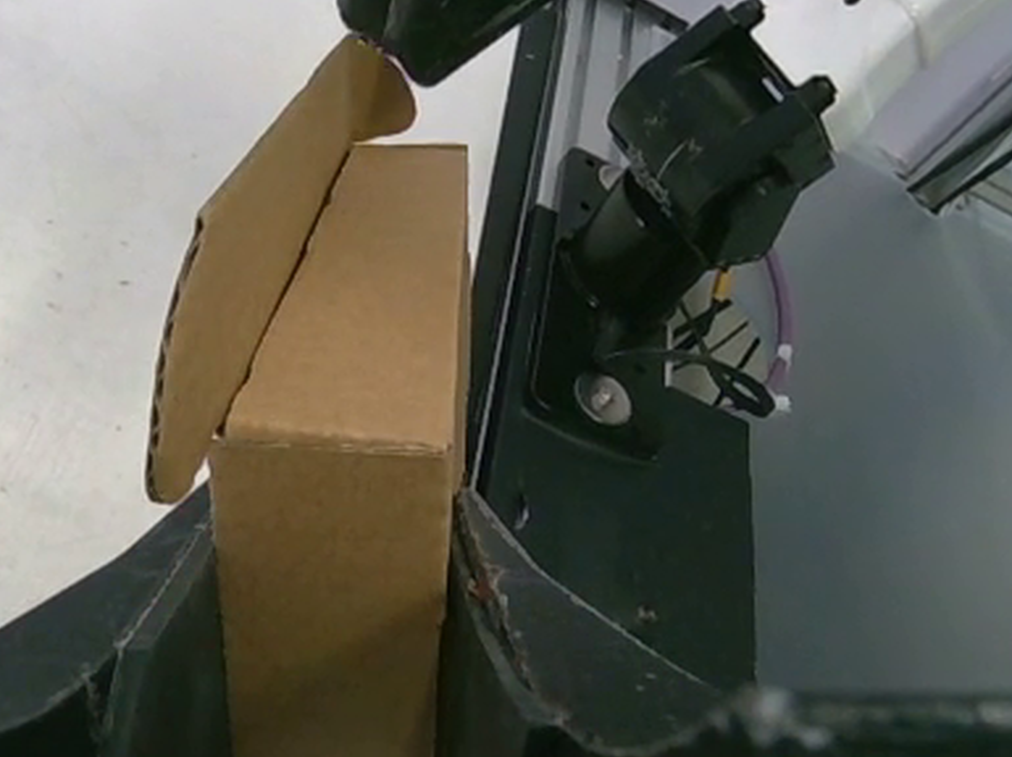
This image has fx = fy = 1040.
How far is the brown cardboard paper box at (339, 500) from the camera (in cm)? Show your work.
Physical size ≈ 3.1 cm
Edges: (149, 488), (451, 508)
Apparent size = sqrt((451 - 149)^2 + (508 - 488)^2) = 303 px
Depth = focal length * physical size / apparent size = 1040 * 3.1 / 303 = 10.6 cm
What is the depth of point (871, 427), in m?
0.566
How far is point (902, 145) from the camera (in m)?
0.736
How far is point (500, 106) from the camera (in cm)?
60.2
